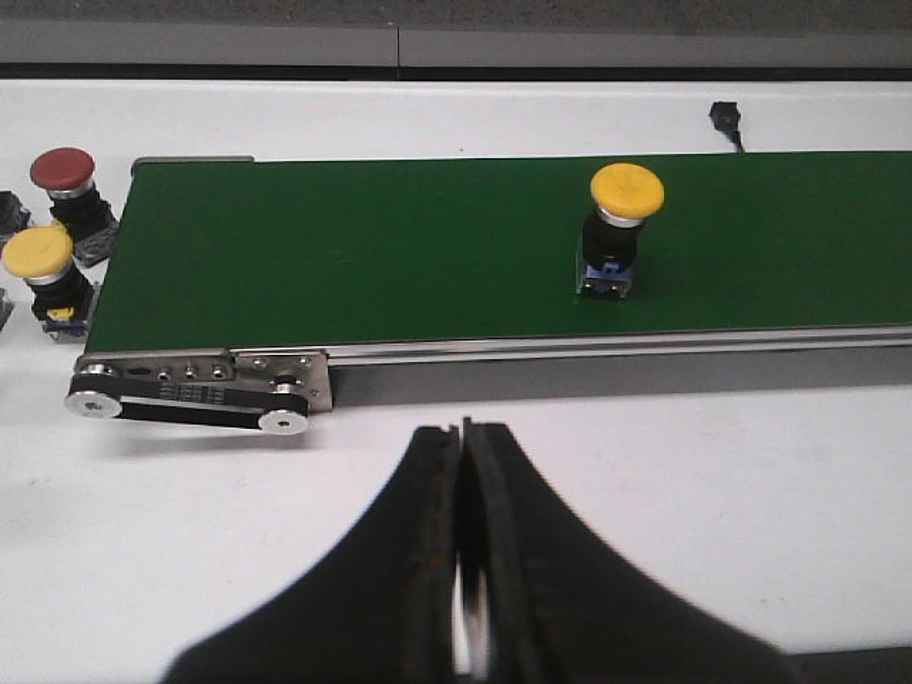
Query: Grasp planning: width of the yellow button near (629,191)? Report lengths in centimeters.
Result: 3.6
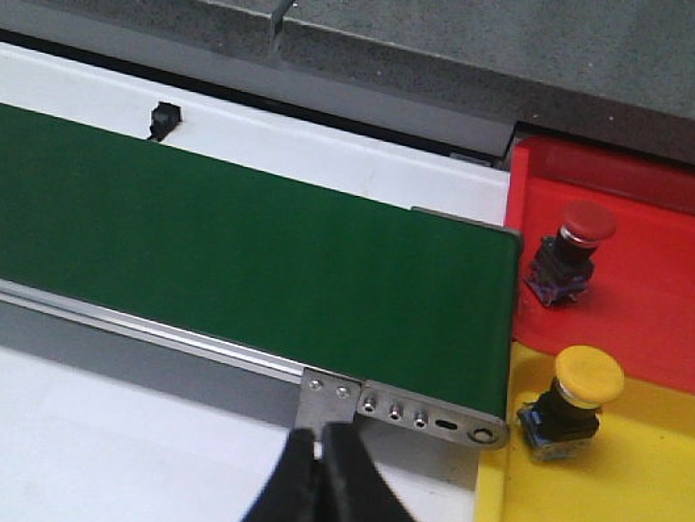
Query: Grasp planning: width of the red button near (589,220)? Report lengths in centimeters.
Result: 3.5
